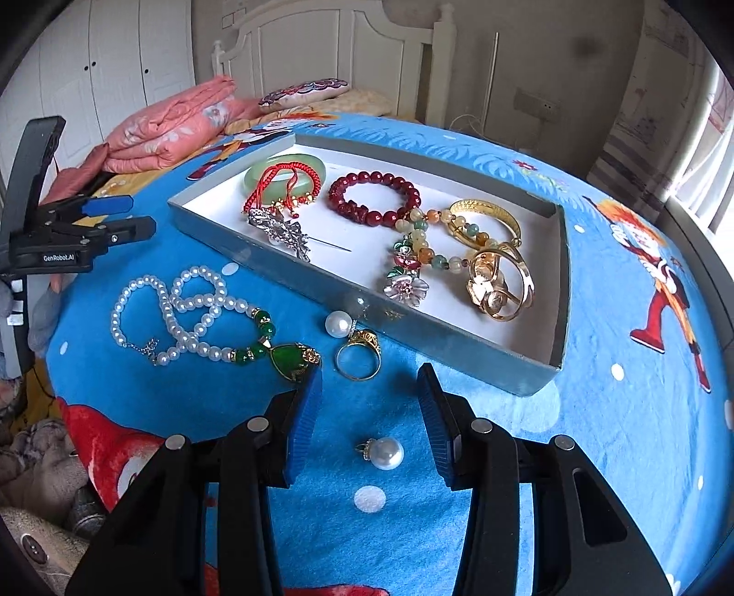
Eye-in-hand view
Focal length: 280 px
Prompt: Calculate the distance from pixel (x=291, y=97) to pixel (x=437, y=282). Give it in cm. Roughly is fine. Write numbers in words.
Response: One hundred two centimetres.

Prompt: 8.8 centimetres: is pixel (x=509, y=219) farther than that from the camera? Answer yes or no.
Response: Yes.

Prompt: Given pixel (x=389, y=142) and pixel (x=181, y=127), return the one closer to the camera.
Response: Pixel (x=389, y=142).

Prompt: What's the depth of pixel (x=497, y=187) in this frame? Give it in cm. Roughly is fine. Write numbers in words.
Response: Twenty-one centimetres.

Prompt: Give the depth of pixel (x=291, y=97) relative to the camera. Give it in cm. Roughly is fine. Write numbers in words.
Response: Seventy-nine centimetres.

